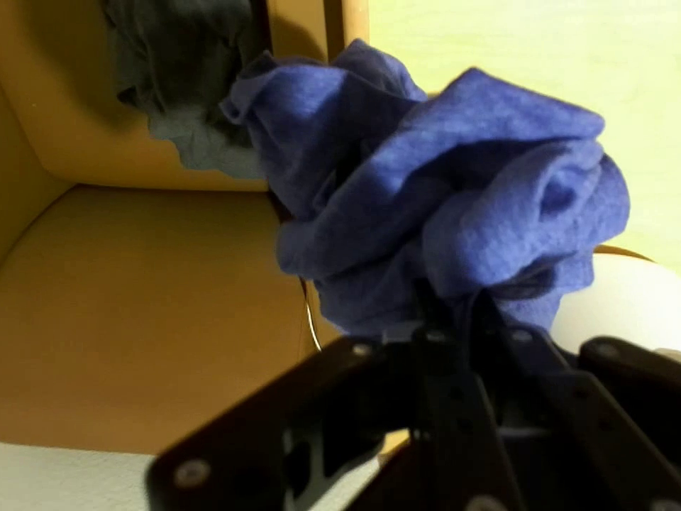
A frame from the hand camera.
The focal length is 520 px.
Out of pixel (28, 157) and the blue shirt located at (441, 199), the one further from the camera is pixel (28, 157).
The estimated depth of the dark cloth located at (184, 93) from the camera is 723 millimeters.
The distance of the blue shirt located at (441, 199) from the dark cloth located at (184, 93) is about 653 millimeters.
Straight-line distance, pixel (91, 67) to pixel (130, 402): 535 millimeters.
